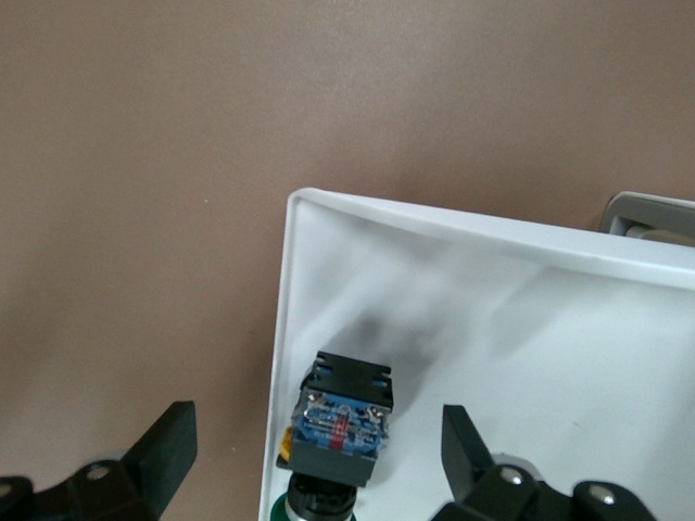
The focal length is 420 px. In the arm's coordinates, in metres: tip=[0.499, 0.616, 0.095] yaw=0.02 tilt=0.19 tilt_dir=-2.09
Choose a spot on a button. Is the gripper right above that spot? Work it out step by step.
Button: at (342, 419)
Going straight down, the gripper lands at: (322, 415)
Offset right in the picture ≈ 0.008 m
Offset up in the picture ≈ 0.000 m
Picture right, in the arm's axes = (cos(yaw), sin(yaw)) = (cos(0.02), sin(0.02)) = (1.000, 0.020)
Picture up, in the arm's axes = (-sin(yaw), cos(yaw)) = (-0.020, 1.000)
Move = offset right * picture right + offset up * picture up = 0.008 * (1.000, 0.020) + 0.000 * (-0.020, 1.000) = (0.008, 0.000) m
Target = tip + move = (0.499, 0.616) + (0.008, 0.000) = (0.507, 0.616) m
Length of the move = sqrt(0.008^2 + 0.000^2) = 0.008 m
Lined up (within 0.02 m)? 0.008 < 0.02, so yes
